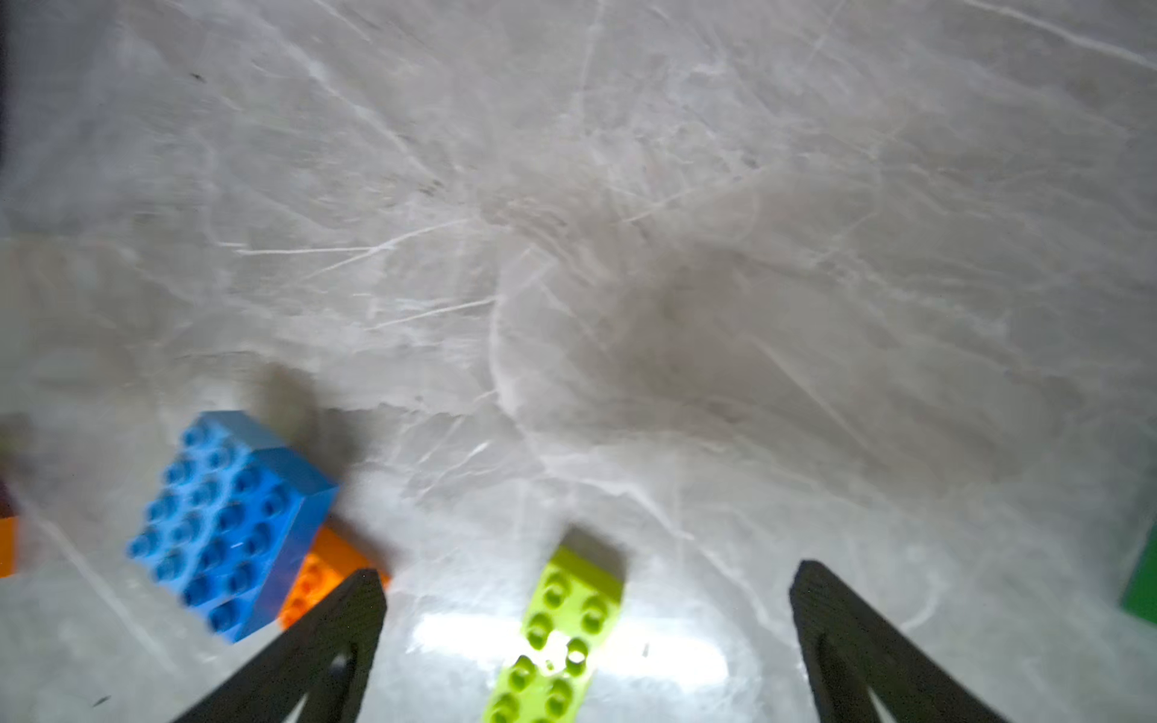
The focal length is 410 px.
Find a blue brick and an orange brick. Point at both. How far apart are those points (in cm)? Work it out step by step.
Blue brick: pixel (235, 516), depth ≈ 16.2 cm
Orange brick: pixel (331, 563), depth ≈ 18.0 cm
Difference across the image ≈ 3.8 cm
Depth difference = 18.0 - 16.2 = 1.8 cm
Distance = √(difference across the image² + depth difference²) = √(3.8² + 1.8²) = 4.2 cm
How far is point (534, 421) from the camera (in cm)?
18.1
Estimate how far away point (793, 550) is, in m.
0.16
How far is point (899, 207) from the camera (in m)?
0.16
